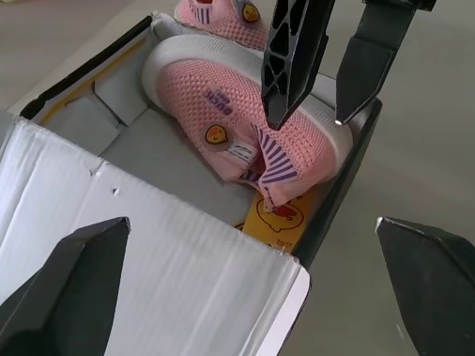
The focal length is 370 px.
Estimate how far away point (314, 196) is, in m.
0.24
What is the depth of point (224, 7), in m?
0.28
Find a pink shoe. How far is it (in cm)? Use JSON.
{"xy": [203, 79], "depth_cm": 24.9}
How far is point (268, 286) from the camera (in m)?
0.16
